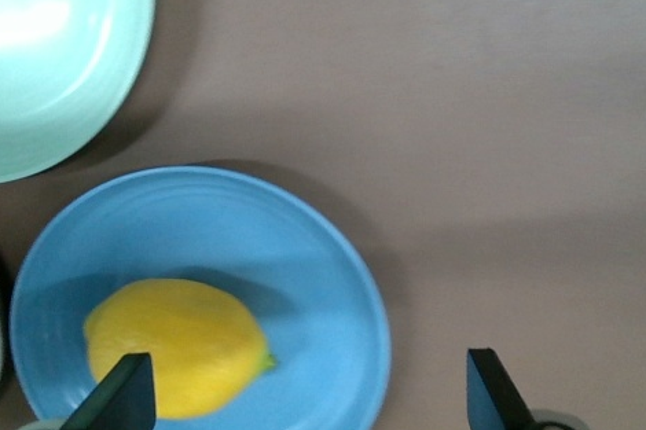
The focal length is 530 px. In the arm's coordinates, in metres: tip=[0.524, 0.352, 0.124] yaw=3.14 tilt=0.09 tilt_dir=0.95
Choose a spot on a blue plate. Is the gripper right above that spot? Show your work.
Blue plate: pixel (309, 272)
Going straight down, the gripper lands at: (334, 245)
Error right in the picture ≈ -0.014 m
Error up in the picture ≈ -0.018 m
Picture right, in the arm's axes = (cos(yaw), sin(yaw)) = (cos(3.14), sin(3.14)) = (-1.000, 0.002)
Picture up, in the arm's axes = (-sin(yaw), cos(yaw)) = (-0.002, -1.000)
Move = error right · picture right + error up · picture up = -0.014 · (-1.000, 0.002) + (-0.018) · (-0.002, -1.000) = (0.014, 0.018) m
New position = tip + move = (0.524, 0.352) + (0.014, 0.018) = (0.538, 0.370) m
Distance to move = √(0.014² + 0.018²) = 0.023 m
Lined up (within 0.02 m)? 0.023 ≥ 0.02, so no
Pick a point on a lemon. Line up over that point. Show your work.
Lemon: pixel (173, 342)
Going straight down, the gripper lands at: (334, 245)
Error right in the picture ≈ -0.072 m
Error up in the picture ≈ -0.035 m
Picture right, in the arm's axes = (cos(yaw), sin(yaw)) = (cos(3.14), sin(3.14)) = (-1.000, 0.002)
Picture up, in the arm's axes = (-sin(yaw), cos(yaw)) = (-0.002, -1.000)
Move = error right · picture right + error up · picture up = -0.072 · (-1.000, 0.002) + (-0.035) · (-0.002, -1.000) = (0.072, 0.035) m
New position = tip + move = (0.524, 0.352) + (0.072, 0.035) = (0.596, 0.387) m
Distance to move = √(0.072² + 0.035²) = 0.080 m
Already lined up (within 0.02 m)? 0.080 ≥ 0.02, so no
